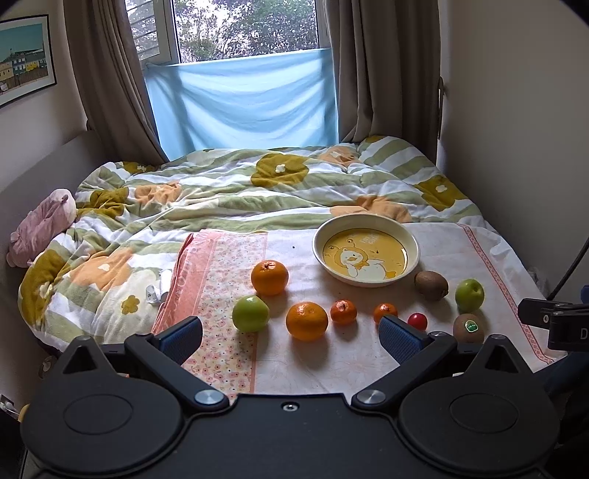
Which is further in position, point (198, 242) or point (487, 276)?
point (198, 242)

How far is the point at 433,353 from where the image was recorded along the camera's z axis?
8.1 centimetres

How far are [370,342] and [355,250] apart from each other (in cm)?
19.7

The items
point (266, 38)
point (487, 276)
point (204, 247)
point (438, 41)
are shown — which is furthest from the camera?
point (266, 38)

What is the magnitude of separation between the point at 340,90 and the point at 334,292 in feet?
4.03

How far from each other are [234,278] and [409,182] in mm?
939

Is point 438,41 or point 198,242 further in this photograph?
point 438,41

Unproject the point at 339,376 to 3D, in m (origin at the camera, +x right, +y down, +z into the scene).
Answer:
(0.065, 0.158, 0.332)

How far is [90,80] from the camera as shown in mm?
1051

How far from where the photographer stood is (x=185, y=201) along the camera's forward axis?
1073mm

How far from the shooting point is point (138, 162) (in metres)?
1.48

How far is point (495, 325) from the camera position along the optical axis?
34.8 cm

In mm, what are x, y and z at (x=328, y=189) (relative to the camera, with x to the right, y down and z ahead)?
(143, -248, 1006)

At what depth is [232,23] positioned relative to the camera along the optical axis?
3.771 ft

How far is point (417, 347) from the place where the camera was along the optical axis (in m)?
0.10

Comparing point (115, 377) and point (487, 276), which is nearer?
point (115, 377)

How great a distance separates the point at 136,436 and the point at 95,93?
1867 millimetres

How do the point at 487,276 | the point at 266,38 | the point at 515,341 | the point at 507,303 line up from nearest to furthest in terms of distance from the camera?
the point at 515,341, the point at 507,303, the point at 487,276, the point at 266,38

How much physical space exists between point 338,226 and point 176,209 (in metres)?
0.73

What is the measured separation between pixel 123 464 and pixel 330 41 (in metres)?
1.71

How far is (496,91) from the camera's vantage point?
75.6cm

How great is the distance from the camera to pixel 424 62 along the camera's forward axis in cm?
108.8

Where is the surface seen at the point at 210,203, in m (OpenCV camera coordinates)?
(-0.308, -0.201, 1.015)
